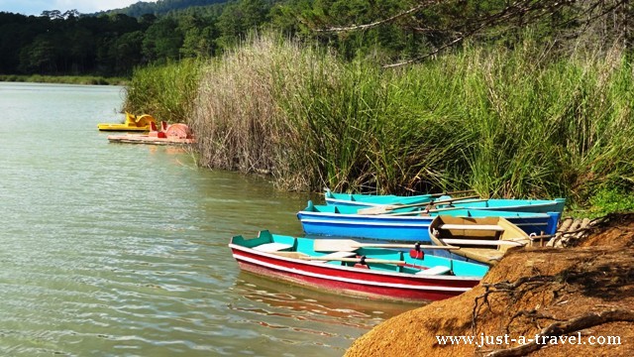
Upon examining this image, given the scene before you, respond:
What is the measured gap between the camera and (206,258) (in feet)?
33.0

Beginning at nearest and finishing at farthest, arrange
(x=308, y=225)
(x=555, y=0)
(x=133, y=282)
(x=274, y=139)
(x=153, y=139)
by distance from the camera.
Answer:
(x=555, y=0) < (x=133, y=282) < (x=308, y=225) < (x=274, y=139) < (x=153, y=139)

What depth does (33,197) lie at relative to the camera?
46.6ft

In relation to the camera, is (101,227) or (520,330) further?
(101,227)

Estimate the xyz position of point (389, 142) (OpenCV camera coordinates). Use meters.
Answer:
(1.34, -0.67, 13.39)

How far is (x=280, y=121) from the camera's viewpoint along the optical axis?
15.4 metres

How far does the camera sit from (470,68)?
14.4m

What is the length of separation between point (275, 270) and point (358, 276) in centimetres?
121

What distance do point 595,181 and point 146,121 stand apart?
1894 cm

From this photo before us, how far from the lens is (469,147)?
13.1 metres

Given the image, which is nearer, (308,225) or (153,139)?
(308,225)

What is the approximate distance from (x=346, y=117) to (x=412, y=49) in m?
13.8

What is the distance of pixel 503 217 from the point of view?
10258 millimetres

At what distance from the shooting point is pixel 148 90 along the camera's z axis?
102 feet

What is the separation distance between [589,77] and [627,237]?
664cm

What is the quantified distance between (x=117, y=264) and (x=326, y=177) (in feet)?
19.7

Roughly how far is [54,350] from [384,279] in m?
3.51

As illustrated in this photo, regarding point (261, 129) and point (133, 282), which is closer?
point (133, 282)

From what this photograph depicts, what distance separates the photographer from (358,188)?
1391 cm

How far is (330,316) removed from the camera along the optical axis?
772 cm

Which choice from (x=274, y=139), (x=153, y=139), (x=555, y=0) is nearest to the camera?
(x=555, y=0)

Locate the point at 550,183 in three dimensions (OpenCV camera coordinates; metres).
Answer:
(3.87, 0.09, 12.04)

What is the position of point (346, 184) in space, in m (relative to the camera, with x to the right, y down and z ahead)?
(0.56, 0.12, 14.01)
